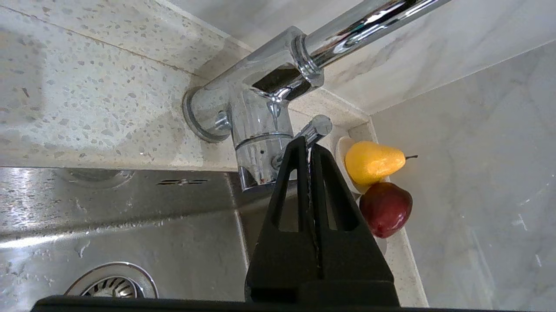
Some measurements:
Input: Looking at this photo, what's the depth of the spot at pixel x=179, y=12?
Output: It's 8.3 inches away.
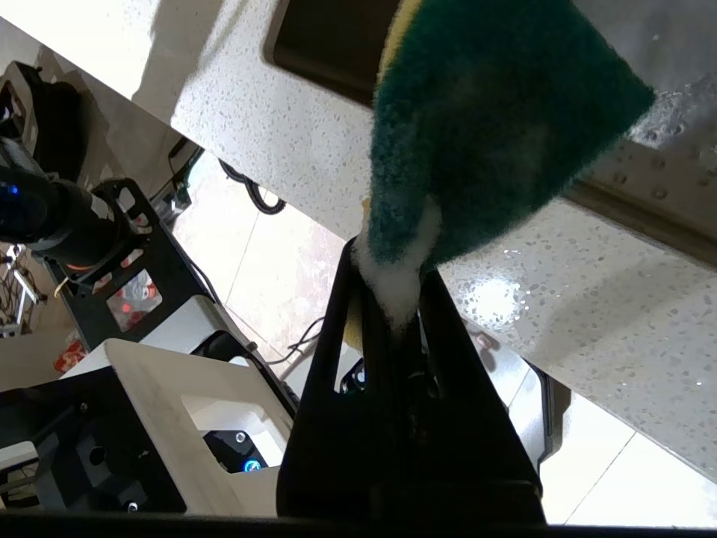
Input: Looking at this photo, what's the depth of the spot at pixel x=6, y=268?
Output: It's 114.3 inches away.
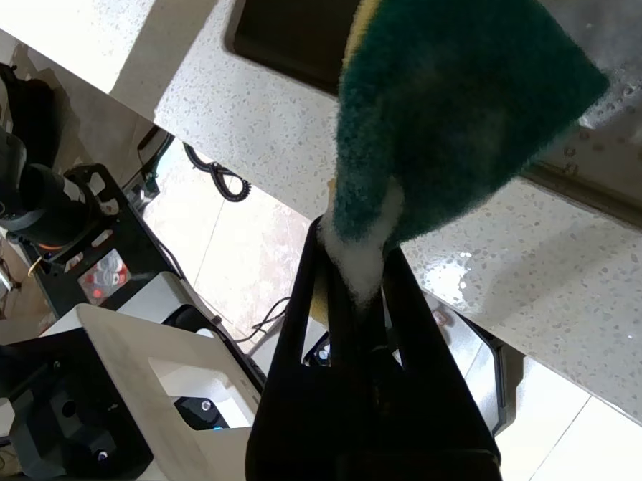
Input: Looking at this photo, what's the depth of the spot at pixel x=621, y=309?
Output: It's 10.9 inches away.
